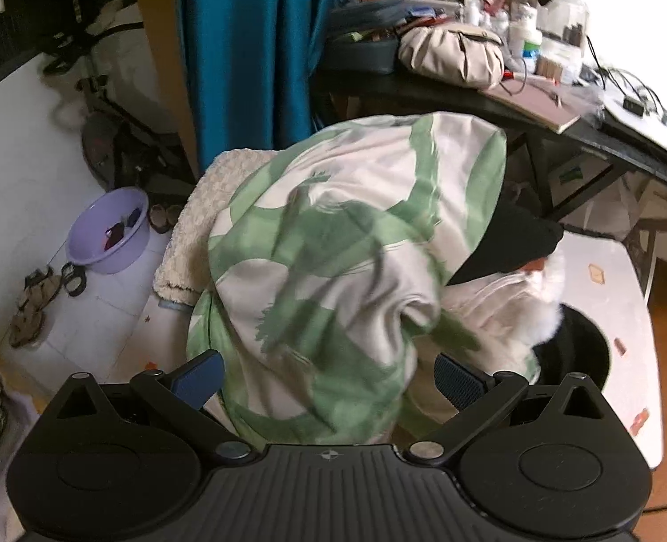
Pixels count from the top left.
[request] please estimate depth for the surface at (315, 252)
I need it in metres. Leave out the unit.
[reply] 0.247
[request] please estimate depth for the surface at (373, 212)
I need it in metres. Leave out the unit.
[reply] 0.241
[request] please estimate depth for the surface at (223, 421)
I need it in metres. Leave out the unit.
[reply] 0.303
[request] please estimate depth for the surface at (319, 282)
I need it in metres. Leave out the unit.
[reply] 0.237
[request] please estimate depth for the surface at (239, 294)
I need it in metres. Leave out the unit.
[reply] 0.296
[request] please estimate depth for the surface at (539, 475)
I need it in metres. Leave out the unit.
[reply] 0.045
